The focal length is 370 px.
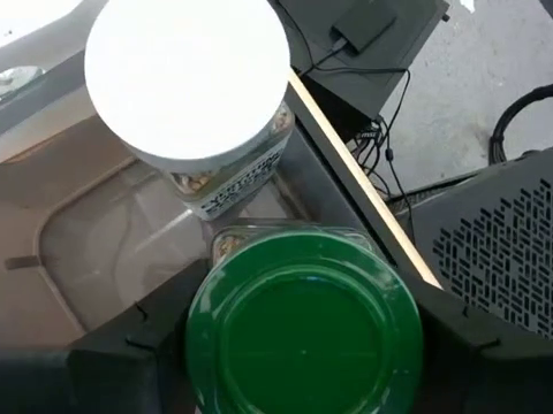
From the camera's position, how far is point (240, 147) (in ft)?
0.258

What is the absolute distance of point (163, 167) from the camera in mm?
84

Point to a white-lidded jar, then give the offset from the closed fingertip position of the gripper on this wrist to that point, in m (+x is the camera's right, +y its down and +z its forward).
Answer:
(187, 85), offset (-0.021, -0.045, -0.032)

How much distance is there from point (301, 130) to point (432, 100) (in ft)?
3.612

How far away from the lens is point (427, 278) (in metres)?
0.183

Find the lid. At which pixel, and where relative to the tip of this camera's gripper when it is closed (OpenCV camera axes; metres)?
(224, 344), offset (-0.012, 0.005, -0.045)

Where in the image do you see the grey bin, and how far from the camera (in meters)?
[98, 259], 0.199 meters

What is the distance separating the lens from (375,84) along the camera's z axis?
59.2 centimetres

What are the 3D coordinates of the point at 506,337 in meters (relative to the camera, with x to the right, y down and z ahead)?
(0.038, 0.022, 0.064)

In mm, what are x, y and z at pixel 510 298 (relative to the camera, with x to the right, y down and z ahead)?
(299, 118, 497)

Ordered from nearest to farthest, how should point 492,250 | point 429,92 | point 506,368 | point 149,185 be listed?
point 506,368, point 149,185, point 492,250, point 429,92

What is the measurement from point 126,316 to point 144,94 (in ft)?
0.148

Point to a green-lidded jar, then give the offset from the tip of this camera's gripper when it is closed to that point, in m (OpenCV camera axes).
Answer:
[304, 316], offset (0.002, 0.000, -0.043)

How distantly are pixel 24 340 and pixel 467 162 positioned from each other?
120.2 centimetres

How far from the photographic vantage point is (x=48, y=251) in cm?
19.6

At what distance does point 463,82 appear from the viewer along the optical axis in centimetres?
116.4

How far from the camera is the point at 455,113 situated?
1151mm

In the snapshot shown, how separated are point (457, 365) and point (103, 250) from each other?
18.5 cm

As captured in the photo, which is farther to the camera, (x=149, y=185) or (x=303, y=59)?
(x=303, y=59)

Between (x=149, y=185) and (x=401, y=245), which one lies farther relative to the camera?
(x=149, y=185)

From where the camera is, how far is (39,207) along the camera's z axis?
0.192 metres
